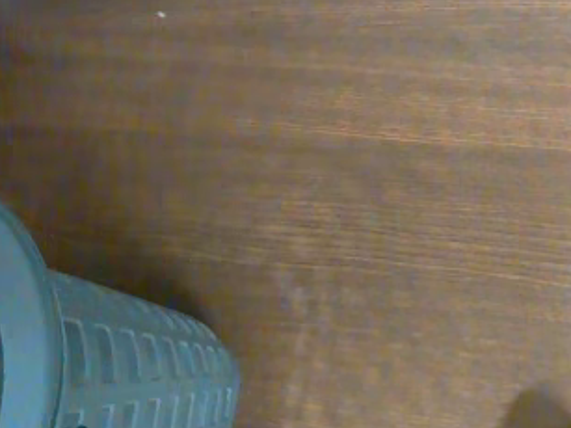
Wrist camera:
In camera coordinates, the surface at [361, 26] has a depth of 51.3 cm.
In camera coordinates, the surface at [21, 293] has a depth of 22.2 cm.
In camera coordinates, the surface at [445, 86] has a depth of 47.7 cm.
